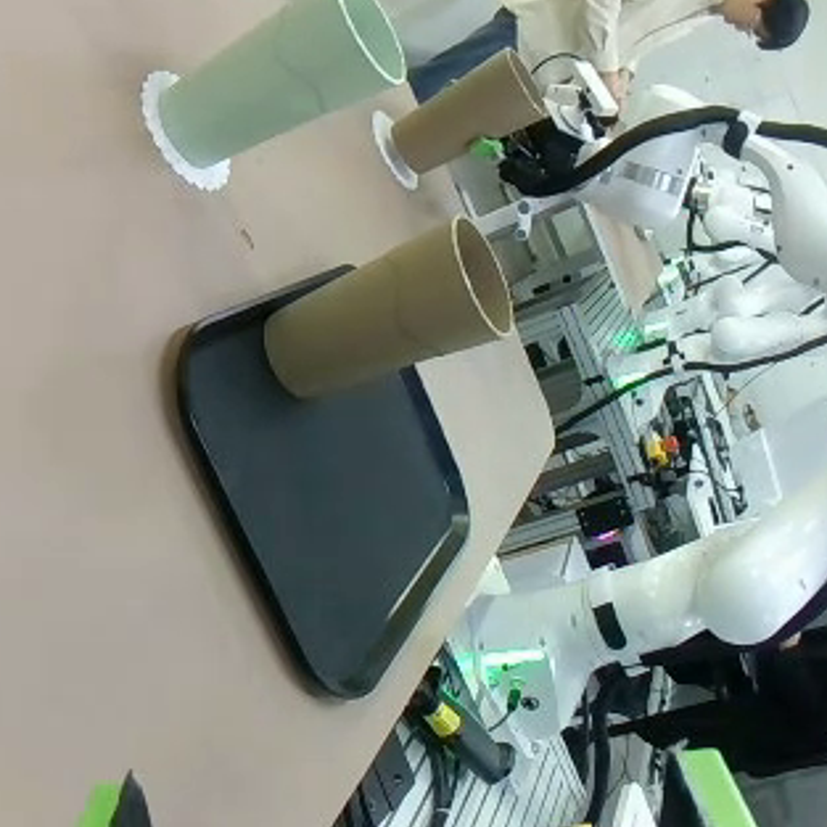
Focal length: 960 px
Q: Please estimate the real-world length of the mint cup at [323, 54], taking its longest visible dimension.
A: Around 0.173m.
